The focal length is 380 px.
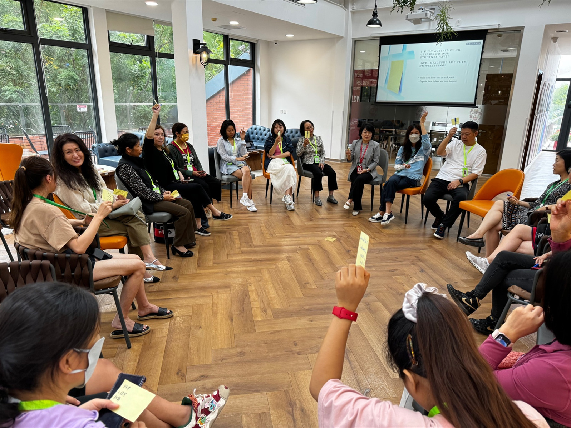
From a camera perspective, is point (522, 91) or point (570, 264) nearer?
point (570, 264)

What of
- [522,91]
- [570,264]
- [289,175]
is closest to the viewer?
[570,264]

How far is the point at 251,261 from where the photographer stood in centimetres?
387

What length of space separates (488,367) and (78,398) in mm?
1402

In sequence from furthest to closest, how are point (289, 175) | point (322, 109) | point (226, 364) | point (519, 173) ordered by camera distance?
point (322, 109) → point (289, 175) → point (519, 173) → point (226, 364)

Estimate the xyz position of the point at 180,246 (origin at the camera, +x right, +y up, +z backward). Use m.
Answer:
(-1.12, -0.35, -3.99)

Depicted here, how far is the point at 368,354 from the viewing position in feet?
8.06

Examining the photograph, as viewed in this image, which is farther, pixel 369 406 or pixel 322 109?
pixel 322 109

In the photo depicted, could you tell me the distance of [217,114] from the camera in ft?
33.1

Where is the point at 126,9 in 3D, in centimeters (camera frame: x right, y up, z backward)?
(-292, 375, -690)

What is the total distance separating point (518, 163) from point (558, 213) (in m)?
6.10

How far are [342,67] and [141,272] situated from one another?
8.12m

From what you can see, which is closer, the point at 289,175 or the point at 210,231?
the point at 210,231

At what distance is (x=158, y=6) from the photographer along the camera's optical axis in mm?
6363

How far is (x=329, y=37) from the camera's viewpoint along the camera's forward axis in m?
9.22

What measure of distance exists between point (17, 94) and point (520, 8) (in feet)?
29.8

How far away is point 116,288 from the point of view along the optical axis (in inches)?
93.7

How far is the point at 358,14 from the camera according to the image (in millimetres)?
8829

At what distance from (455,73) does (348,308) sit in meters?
8.27

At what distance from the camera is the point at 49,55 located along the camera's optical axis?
21.9 ft

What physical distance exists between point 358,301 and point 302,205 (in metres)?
4.77

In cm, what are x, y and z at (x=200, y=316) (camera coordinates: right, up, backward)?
(-65, -78, -286)

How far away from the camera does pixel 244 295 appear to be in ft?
10.5
